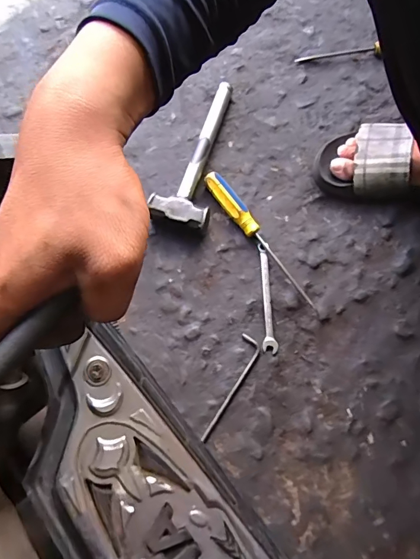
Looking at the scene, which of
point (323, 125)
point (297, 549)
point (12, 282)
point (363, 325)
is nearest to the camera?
point (12, 282)

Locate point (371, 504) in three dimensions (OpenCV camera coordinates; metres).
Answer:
(0.198, 0.276, 0.534)

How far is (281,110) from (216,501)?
1.905ft

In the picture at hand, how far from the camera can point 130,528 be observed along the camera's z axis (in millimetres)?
281

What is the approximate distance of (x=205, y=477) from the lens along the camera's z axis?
294 millimetres

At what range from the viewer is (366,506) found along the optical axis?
0.534 metres

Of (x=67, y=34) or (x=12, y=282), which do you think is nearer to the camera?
(x=12, y=282)

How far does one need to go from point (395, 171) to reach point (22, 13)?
739 millimetres

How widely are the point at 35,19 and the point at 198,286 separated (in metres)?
0.616

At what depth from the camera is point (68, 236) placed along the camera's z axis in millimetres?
165

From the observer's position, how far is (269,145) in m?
0.641

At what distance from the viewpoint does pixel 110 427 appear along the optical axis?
0.947ft

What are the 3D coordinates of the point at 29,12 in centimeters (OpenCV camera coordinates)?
(-35.0, -52.1, 71.8)

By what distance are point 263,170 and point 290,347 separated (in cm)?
27.8

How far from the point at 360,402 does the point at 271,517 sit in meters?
0.182

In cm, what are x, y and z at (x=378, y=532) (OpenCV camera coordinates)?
(20.3, 30.4, 52.8)

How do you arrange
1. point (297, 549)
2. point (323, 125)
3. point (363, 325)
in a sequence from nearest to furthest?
1. point (297, 549)
2. point (363, 325)
3. point (323, 125)

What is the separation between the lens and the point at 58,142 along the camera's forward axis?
166 mm

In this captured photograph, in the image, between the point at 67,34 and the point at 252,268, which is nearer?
the point at 252,268

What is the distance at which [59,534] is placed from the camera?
275mm

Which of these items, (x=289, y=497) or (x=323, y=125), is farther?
(x=323, y=125)

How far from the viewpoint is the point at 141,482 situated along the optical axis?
0.285 meters

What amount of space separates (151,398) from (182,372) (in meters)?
0.276
